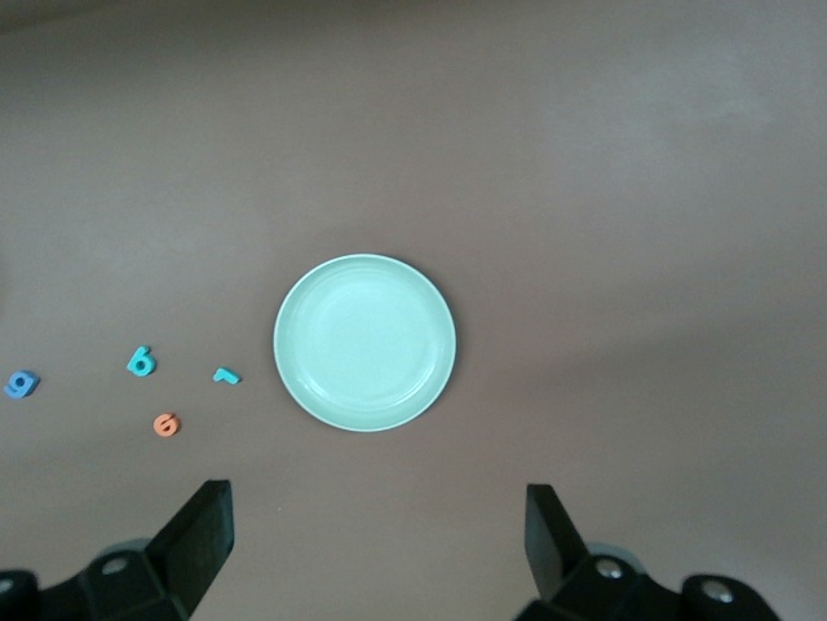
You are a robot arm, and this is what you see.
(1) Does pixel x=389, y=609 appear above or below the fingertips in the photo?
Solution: below
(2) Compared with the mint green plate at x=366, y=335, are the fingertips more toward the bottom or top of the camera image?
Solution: bottom
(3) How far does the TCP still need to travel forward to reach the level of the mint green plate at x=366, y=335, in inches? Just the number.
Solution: 16
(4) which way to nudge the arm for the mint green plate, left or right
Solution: left
